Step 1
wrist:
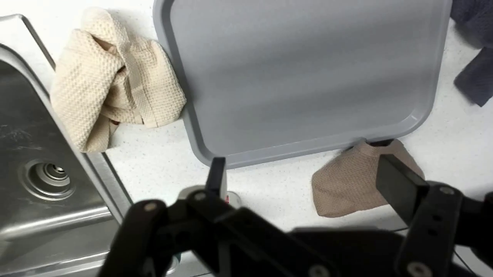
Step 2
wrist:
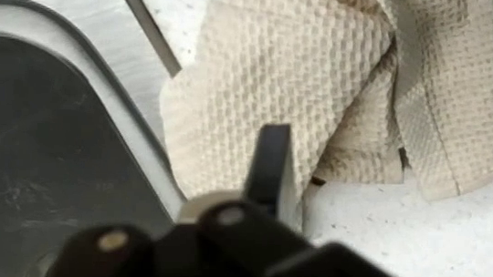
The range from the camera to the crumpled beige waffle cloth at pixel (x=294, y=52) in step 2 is 26.7 cm.
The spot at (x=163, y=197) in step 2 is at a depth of 39.7 cm.
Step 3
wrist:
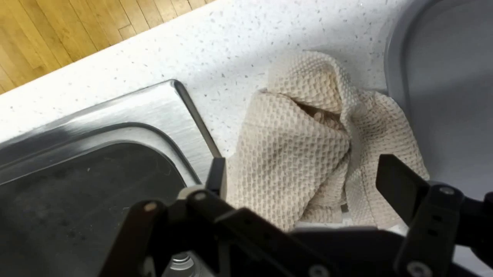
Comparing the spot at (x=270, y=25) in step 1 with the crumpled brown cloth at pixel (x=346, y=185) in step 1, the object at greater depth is the crumpled brown cloth at pixel (x=346, y=185) in step 1.
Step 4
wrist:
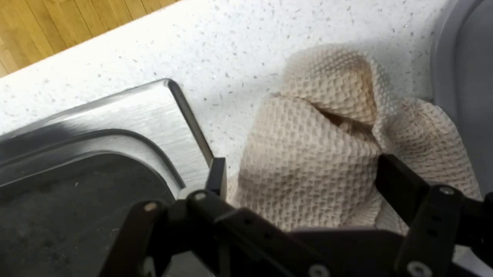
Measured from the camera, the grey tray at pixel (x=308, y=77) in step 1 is 44.6 cm away.
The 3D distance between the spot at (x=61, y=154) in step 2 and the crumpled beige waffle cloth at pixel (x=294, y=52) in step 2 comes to 32.0 cm.
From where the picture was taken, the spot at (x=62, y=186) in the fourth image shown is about 39.3 cm away.
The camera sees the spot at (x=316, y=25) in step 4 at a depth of 18.2 cm.
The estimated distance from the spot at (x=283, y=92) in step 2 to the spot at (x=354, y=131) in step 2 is 4.8 cm.
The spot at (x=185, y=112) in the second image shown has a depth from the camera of 29.9 cm.
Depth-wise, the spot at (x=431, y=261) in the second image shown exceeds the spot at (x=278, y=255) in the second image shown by 29.9 cm.
